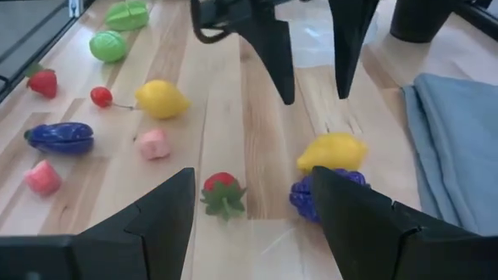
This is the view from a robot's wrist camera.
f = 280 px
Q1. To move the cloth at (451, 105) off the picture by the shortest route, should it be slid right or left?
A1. Right

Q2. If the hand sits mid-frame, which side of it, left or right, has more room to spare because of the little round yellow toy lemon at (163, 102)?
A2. Right

